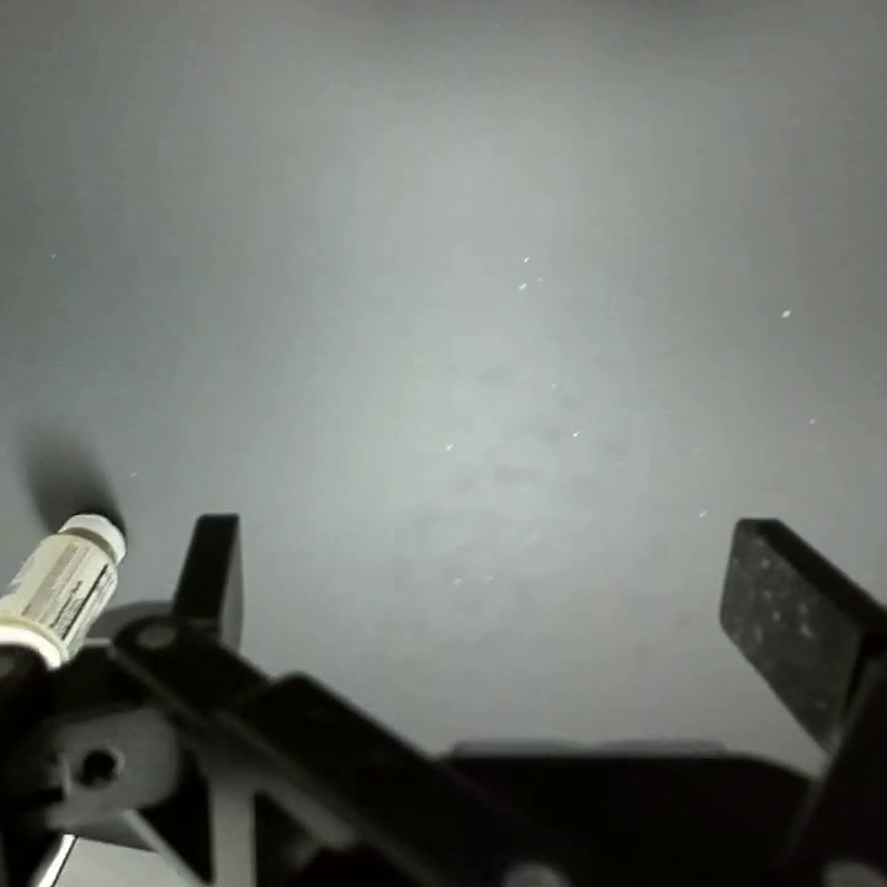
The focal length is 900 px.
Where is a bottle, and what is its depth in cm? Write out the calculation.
Position in the image: (51, 591)
Opposite edges: (20, 568), (93, 621)
Apparent size = sqrt((93 - 20)**2 + (621 - 568)**2) = 90 px
True size ~ 4.9 cm
Depth = focal length * true size / apparent size = 900 * 4.9 / 90 = 49.0 cm
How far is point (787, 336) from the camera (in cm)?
42.9
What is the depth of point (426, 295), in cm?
44.5
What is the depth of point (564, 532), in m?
0.501
